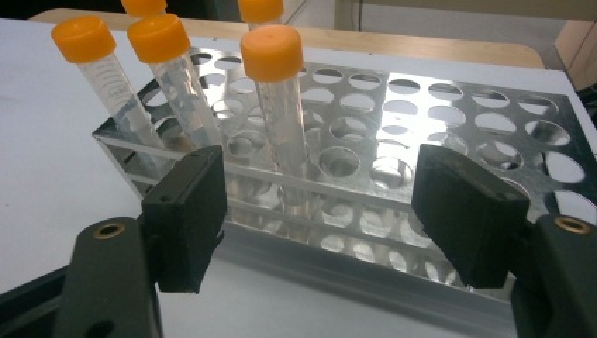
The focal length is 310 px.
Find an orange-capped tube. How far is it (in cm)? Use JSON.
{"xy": [271, 44], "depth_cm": 10.2}
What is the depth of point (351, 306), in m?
0.169
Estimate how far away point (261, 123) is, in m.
0.162
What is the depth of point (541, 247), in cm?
6.3
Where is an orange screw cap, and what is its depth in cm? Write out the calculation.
Position in the image: (158, 38)
Edges: (134, 50), (182, 26)
Apparent size = √((182 - 134)² + (50 - 26)²) = 54 px
Actual size ≈ 2.0 cm
Depth = focal length · actual size / apparent size = 310 · 2.0 / 54 = 11.5 cm
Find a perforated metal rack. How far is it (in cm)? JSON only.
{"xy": [378, 113], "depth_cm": 16.3}
